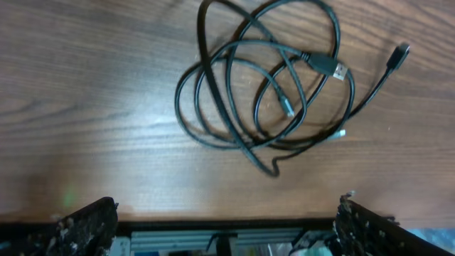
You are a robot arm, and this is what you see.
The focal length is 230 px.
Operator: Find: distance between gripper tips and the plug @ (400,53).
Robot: approx. 23.5 cm
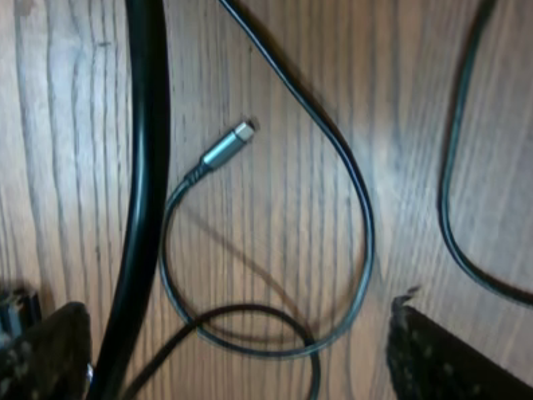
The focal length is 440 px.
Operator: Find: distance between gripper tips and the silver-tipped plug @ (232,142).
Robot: approx. 12.8 cm
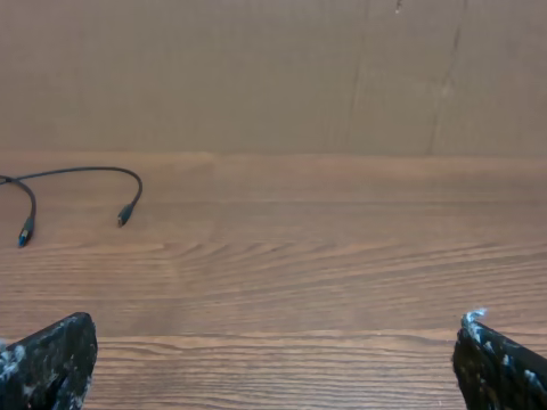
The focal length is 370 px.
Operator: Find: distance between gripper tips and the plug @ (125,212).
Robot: approx. 38.6 cm
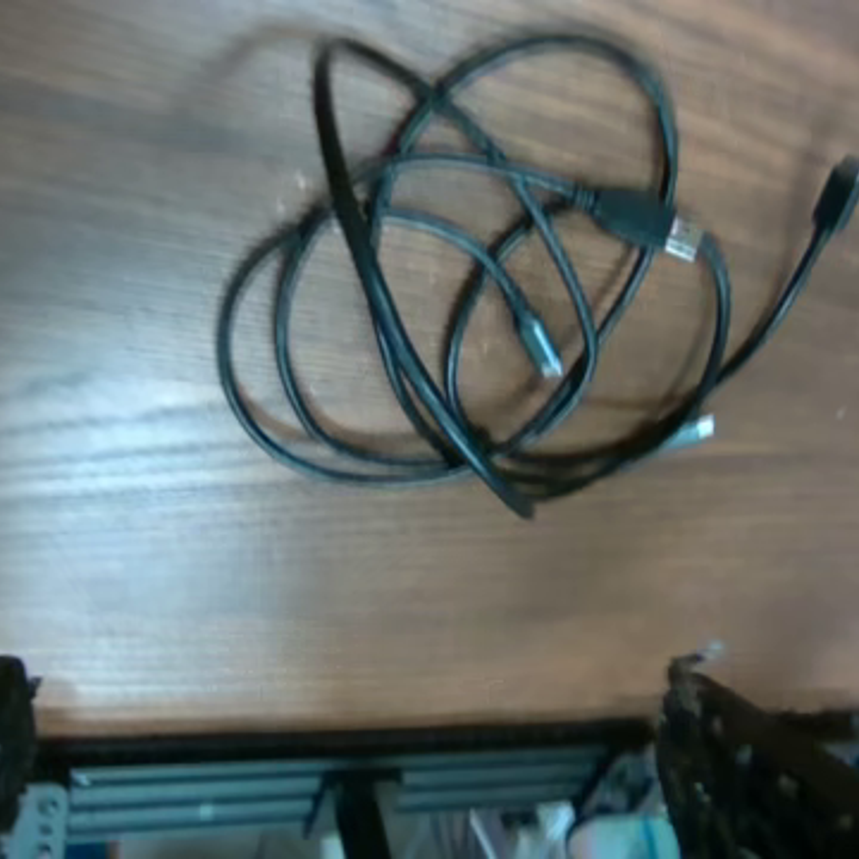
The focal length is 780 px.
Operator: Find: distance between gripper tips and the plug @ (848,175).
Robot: approx. 27.2 cm
